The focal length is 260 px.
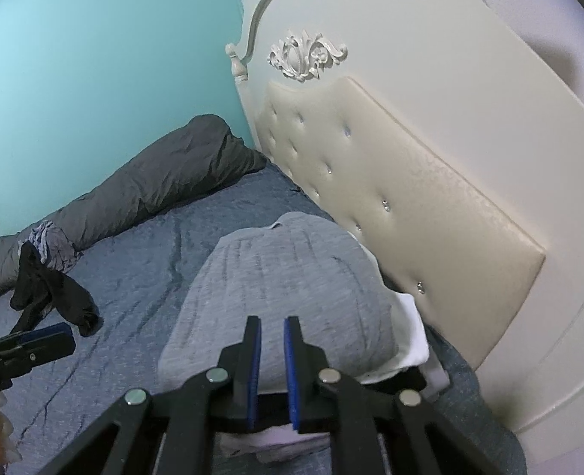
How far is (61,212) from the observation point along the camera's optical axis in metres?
0.86

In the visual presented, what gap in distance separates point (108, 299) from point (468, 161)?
0.85 m

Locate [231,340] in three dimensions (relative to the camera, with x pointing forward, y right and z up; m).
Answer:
(0.203, -0.049, -0.084)

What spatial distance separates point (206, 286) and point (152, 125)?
1.08m

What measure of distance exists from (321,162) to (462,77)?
39.9cm

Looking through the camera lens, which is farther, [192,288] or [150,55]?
[150,55]

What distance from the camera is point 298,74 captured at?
0.50m

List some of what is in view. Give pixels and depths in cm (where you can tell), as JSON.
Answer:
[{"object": "dark duvet", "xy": [152, 195], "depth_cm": 88.8}, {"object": "black garment", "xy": [54, 298], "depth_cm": 59.2}, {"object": "turquoise wall", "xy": [58, 71]}]

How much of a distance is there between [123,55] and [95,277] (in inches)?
38.36

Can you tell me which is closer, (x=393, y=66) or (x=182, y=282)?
(x=393, y=66)

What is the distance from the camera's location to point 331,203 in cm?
60.0

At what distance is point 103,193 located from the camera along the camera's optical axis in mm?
891

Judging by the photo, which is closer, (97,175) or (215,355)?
(215,355)

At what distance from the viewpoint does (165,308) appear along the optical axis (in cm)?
54.9

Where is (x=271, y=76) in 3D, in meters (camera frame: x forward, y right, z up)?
(0.652, -0.049, 0.461)

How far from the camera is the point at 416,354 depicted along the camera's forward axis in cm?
20.7

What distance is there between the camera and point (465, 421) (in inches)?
8.31

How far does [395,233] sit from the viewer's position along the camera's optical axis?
388mm
